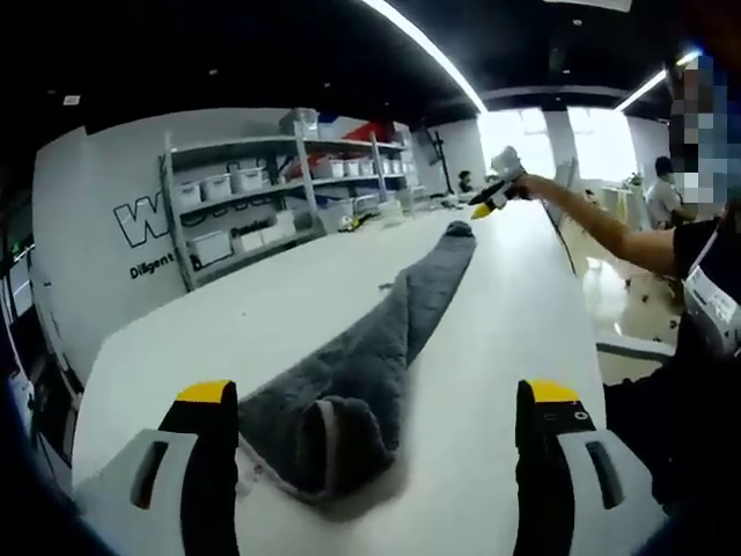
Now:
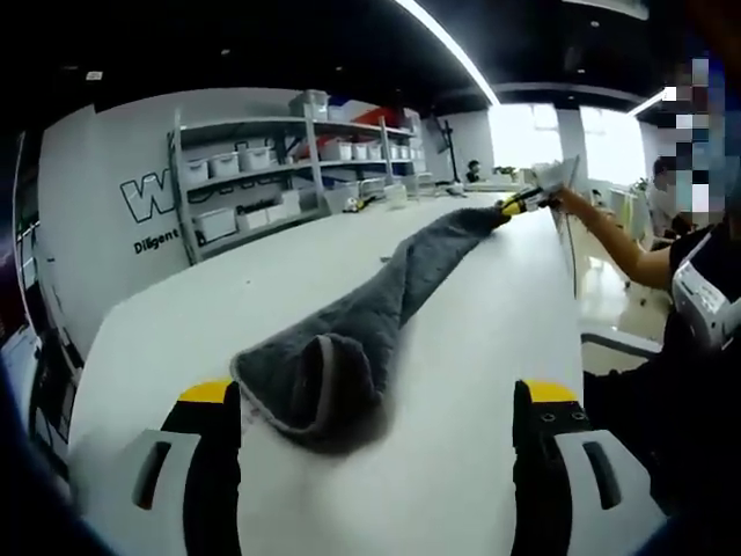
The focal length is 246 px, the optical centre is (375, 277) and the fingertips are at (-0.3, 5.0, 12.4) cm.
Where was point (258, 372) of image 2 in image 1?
[258, 423]
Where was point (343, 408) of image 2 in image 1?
[351, 474]
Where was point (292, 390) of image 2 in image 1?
[295, 453]
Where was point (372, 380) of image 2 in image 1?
[382, 440]
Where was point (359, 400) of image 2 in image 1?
[369, 463]
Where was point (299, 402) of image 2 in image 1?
[304, 466]
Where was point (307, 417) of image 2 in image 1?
[315, 484]
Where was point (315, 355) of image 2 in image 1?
[316, 420]
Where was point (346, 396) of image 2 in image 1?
[354, 462]
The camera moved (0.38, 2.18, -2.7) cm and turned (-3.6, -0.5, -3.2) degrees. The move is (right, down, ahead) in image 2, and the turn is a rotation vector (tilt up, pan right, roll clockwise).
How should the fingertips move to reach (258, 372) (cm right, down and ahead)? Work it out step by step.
Match in image 1: (258, 423)
Lens distortion: too large to triangulate
Estimated depth ≈ 21.3 cm
Right of the camera ≈ -11.6 cm
Down from the camera ≈ 9.5 cm
From the fingertips = (right, down, depth) - fingertips = (-11.6, 9.5, 21.3) - (-0.3, 5.0, 12.4) = (-11.3, 4.5, 8.9) cm
Between the fingers? no
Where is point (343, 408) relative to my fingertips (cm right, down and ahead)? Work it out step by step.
Match in image 1: (351, 474)
Lens distortion: too large to triangulate
Estimated depth ≈ 15.5 cm
Right of the camera ≈ -2.3 cm
Down from the camera ≈ 9.2 cm
From the fingertips = (right, down, depth) - fingertips = (-2.3, 9.2, 15.5) - (-0.3, 5.0, 12.4) = (-2.0, 4.2, 3.1) cm
Between the fingers? no
